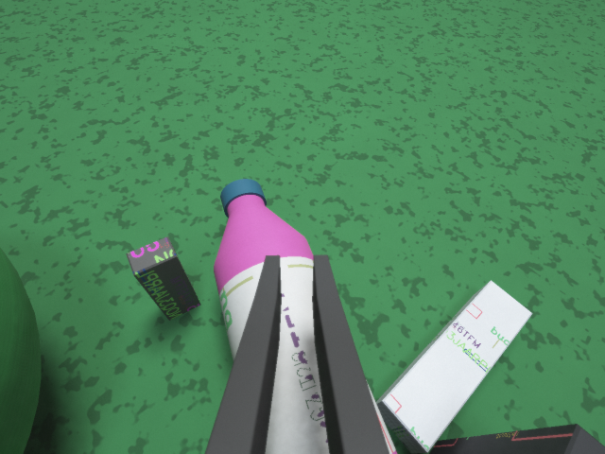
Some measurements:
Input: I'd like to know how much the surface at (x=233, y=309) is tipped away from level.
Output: 54 degrees
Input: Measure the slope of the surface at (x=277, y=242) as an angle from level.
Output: 14 degrees
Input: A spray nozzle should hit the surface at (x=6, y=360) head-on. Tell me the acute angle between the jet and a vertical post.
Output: 85 degrees
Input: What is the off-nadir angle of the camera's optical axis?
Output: 36 degrees
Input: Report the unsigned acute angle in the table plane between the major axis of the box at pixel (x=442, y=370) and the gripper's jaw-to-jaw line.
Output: 40 degrees
